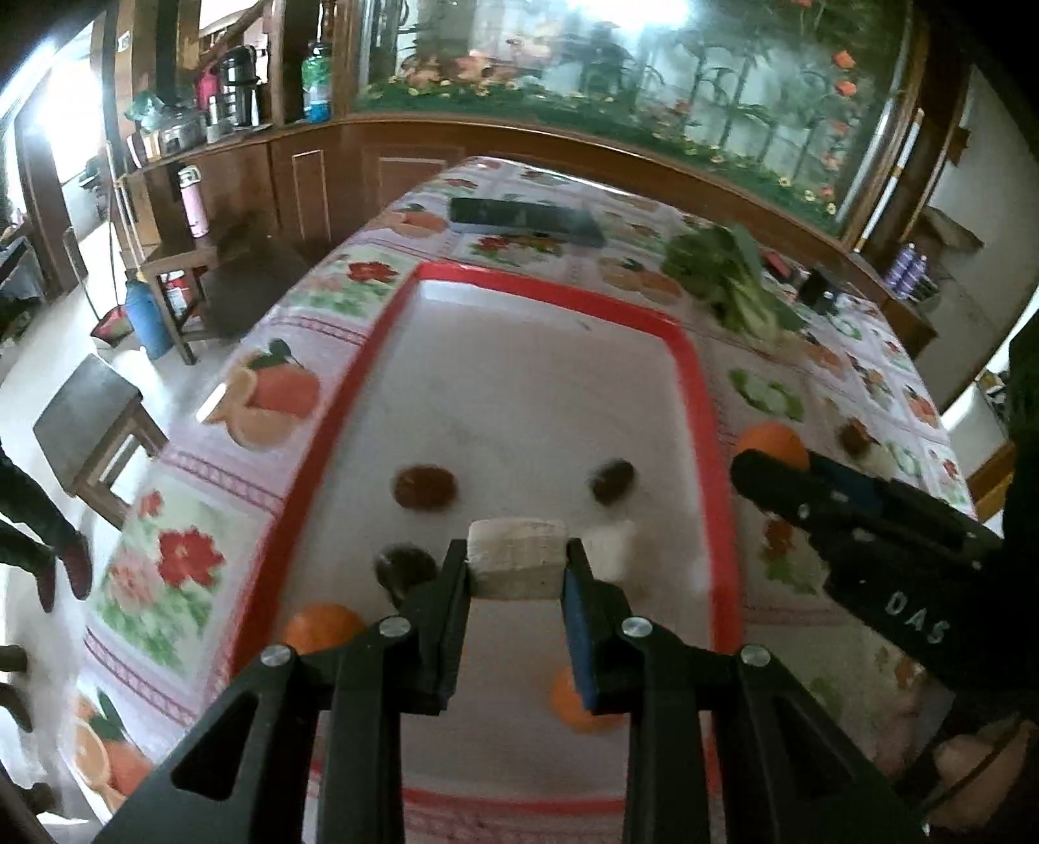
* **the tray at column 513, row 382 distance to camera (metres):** 0.24
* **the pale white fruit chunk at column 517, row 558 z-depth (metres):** 0.11
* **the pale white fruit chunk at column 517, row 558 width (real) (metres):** 0.03
